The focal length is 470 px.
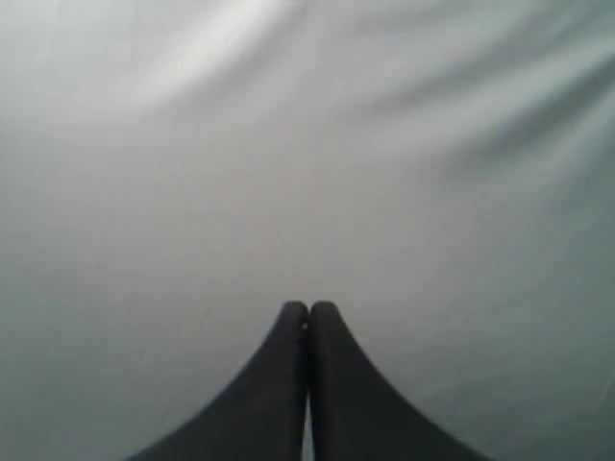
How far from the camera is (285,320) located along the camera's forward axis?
103 millimetres

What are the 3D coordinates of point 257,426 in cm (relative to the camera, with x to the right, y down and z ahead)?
(-0.7, 3.0, 6.5)

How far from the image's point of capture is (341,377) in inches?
3.18

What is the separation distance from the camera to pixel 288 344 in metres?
0.092

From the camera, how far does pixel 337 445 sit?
6.2 centimetres

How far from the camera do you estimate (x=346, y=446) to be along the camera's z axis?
0.200 ft

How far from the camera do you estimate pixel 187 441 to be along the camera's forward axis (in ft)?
0.201

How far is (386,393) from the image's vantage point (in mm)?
77

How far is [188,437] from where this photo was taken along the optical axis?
0.062m

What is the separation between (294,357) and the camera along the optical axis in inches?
3.48
